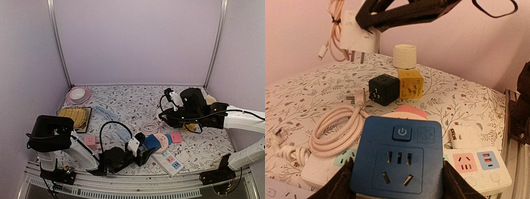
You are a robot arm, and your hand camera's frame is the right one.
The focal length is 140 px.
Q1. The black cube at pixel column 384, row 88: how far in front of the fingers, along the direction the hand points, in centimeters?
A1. That'd be 22.8 cm.

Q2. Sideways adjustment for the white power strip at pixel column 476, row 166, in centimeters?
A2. Best guess: 11.3 cm right.

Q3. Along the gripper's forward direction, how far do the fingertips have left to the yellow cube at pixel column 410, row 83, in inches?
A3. 10.5 in ahead.

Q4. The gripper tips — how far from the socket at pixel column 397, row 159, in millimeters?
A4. My estimate: 16 mm.

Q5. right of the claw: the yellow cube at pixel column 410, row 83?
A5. Yes

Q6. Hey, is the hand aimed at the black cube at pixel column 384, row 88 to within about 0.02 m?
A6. No

